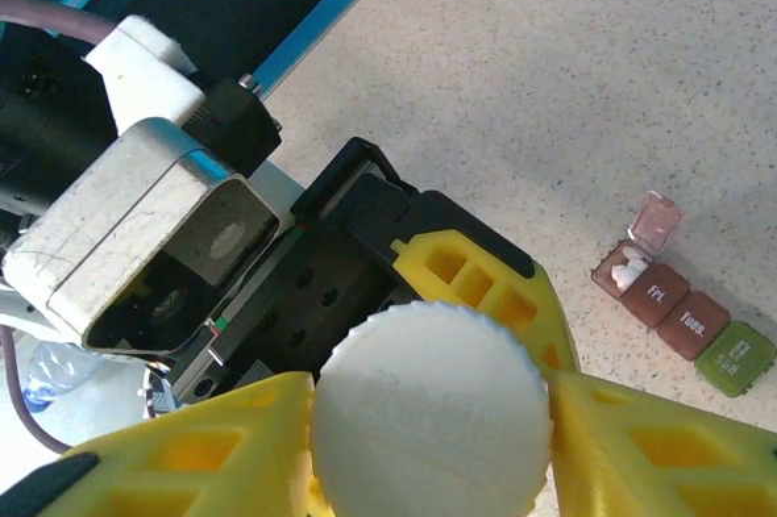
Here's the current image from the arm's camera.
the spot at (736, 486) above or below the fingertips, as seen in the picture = below
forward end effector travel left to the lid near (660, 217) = 233 millimetres
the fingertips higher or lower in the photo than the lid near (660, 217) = lower
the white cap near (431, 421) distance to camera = 82 millimetres
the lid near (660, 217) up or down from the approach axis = down
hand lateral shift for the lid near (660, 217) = right: 154 millimetres
